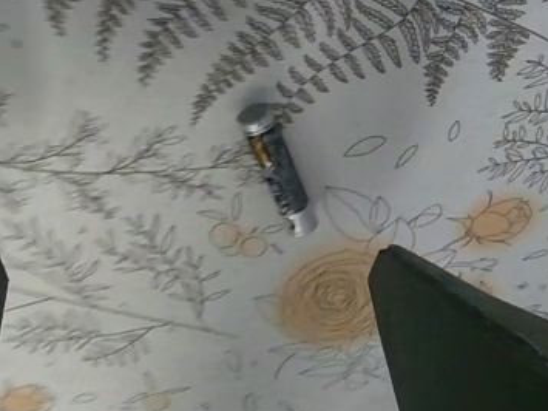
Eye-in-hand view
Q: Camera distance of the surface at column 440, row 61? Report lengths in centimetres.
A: 18.7 centimeters
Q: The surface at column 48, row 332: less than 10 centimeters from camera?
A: no
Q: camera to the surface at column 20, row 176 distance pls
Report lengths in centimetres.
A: 18.3 centimeters
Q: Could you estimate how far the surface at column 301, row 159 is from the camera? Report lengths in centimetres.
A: 19.6 centimeters
